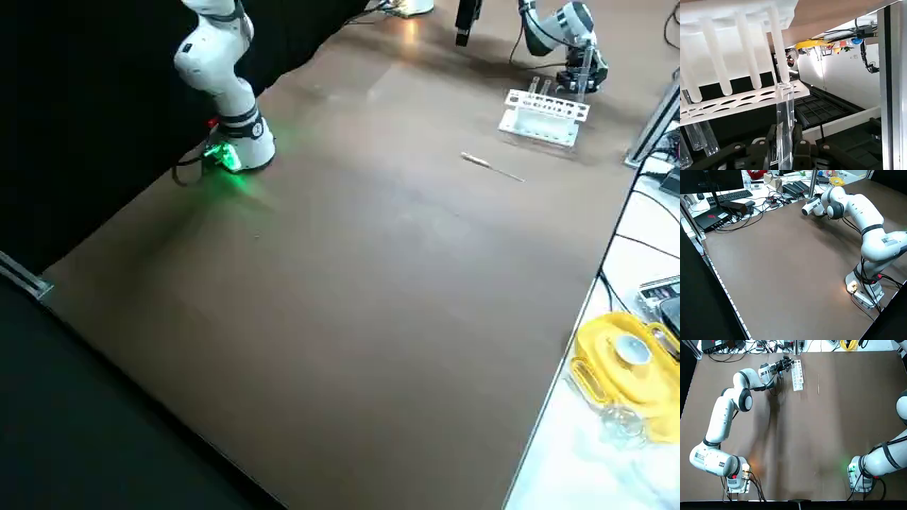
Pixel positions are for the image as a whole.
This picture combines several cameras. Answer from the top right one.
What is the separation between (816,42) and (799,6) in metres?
0.607

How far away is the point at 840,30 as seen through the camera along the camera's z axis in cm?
50.5

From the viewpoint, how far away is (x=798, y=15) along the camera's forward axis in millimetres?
196

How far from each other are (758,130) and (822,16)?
1.384m

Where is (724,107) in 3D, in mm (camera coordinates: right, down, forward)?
(-82, 25, 162)

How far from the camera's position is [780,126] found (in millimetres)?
140

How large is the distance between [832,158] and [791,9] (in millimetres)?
132

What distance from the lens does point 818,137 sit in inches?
142.36

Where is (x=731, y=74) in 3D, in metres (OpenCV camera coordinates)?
(-0.078, -0.016, 0.170)

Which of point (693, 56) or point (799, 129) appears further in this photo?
point (693, 56)

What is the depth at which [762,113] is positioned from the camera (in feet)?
4.609

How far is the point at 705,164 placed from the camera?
8.5 cm

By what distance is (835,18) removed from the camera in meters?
0.262

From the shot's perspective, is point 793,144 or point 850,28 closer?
point 793,144

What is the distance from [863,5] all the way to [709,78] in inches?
9.41

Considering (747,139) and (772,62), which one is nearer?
(772,62)

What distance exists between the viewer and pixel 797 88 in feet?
0.579
